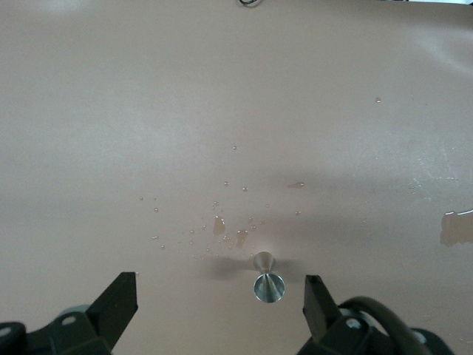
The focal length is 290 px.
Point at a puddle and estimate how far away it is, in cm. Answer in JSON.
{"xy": [457, 225], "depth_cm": 56.2}
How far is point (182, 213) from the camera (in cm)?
54.9
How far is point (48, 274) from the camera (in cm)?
55.3
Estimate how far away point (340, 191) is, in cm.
55.1
